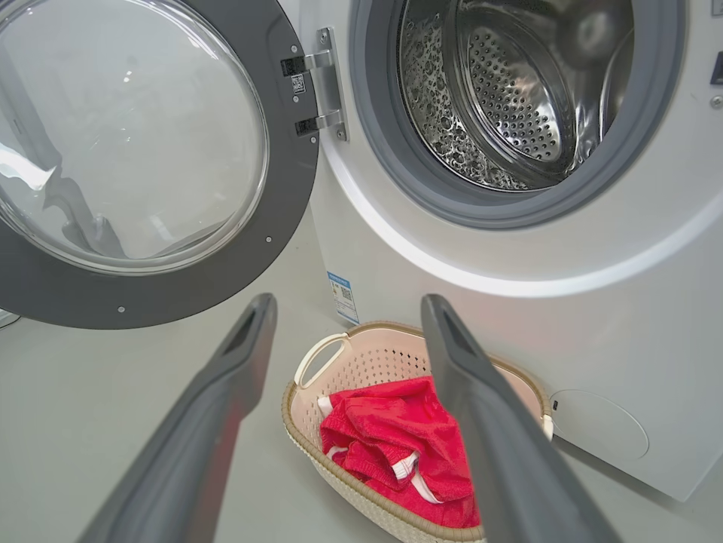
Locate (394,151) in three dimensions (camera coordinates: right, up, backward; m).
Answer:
(0.037, 0.145, -0.451)

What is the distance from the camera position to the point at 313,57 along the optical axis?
406 millimetres

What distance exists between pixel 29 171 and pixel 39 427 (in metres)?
0.571

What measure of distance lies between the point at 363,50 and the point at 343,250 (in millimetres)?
278

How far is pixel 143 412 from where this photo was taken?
60.4 centimetres

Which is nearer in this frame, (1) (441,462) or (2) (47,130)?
(2) (47,130)

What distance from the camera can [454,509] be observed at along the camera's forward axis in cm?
37.5

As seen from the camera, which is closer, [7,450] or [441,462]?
[441,462]

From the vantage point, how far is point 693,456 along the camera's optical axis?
0.346 metres

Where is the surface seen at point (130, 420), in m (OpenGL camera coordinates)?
(-0.396, -0.255, -0.594)

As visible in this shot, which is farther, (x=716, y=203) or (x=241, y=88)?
(x=241, y=88)

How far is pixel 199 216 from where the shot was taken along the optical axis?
1.286 feet

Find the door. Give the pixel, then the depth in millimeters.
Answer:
[86,150], 310 millimeters

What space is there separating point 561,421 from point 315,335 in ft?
1.391

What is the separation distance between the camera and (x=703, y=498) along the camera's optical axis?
0.393 metres

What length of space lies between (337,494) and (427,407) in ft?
0.507

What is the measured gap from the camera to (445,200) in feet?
1.389

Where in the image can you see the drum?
(507,99)

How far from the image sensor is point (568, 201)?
0.323 meters
